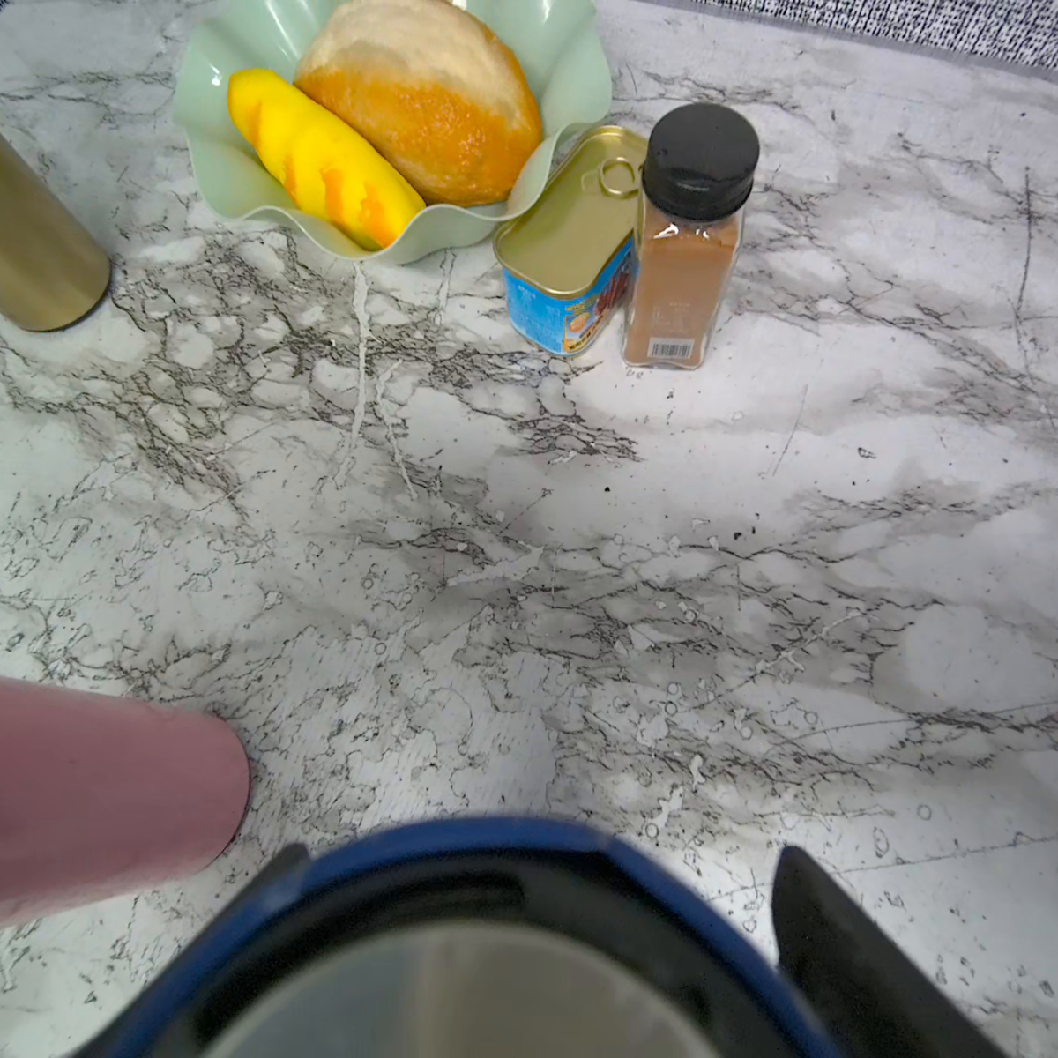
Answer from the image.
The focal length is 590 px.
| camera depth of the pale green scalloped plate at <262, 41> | 13 inches. |
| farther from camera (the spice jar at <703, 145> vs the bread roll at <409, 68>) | The bread roll. |
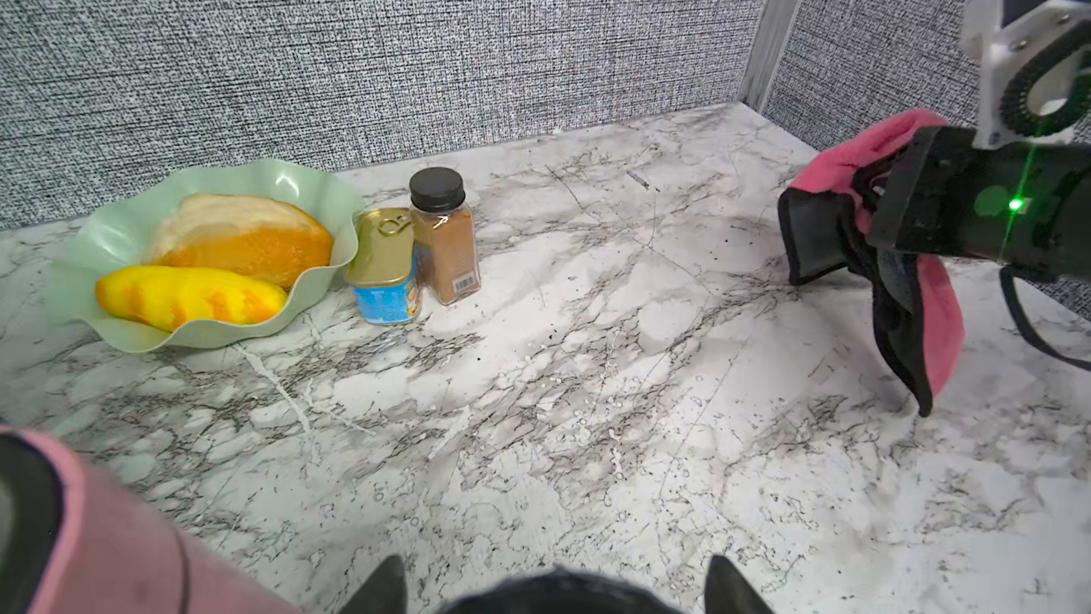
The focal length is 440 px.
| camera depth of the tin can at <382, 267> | 14 inches. |
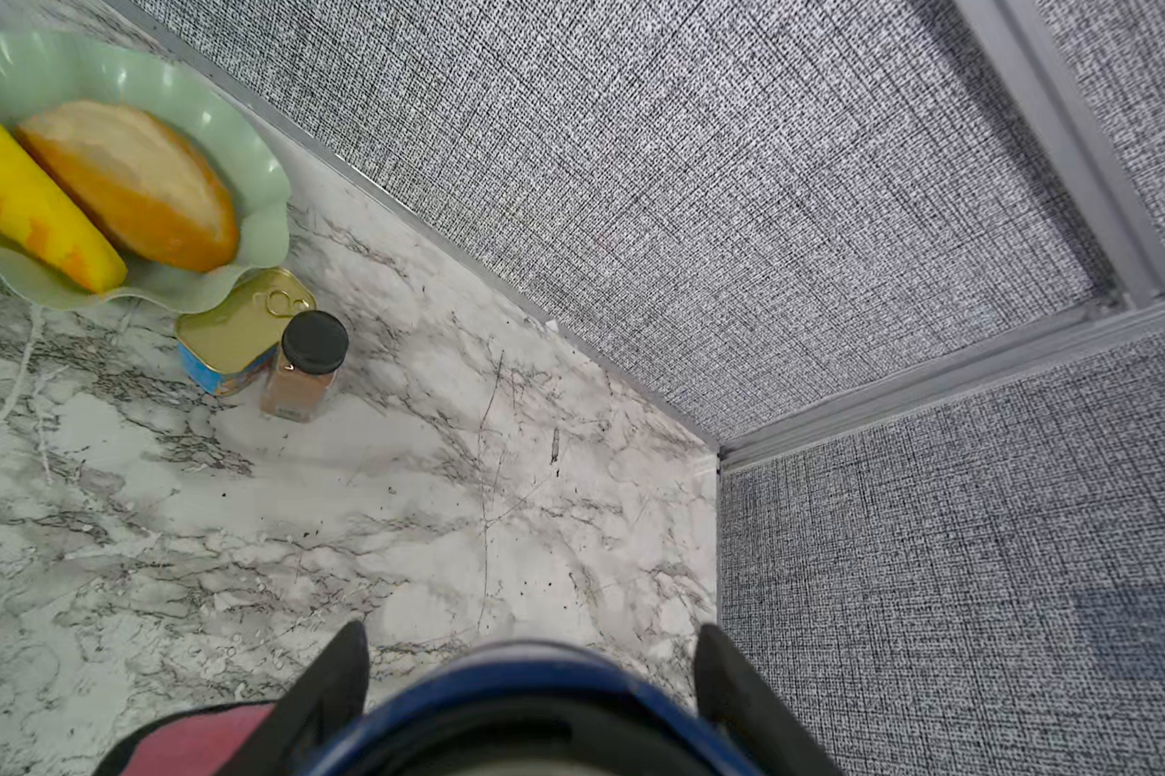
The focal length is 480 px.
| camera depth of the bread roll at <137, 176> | 13 inches. |
